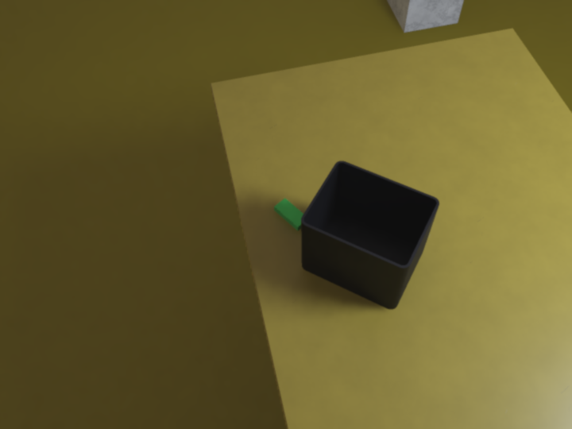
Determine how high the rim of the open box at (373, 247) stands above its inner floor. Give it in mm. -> 145 millimeters
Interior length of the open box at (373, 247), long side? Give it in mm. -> 174 millimeters
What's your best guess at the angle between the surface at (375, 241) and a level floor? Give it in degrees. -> 0°
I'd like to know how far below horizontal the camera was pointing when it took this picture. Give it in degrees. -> 57°
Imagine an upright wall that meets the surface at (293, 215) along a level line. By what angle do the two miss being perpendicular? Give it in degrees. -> 1°
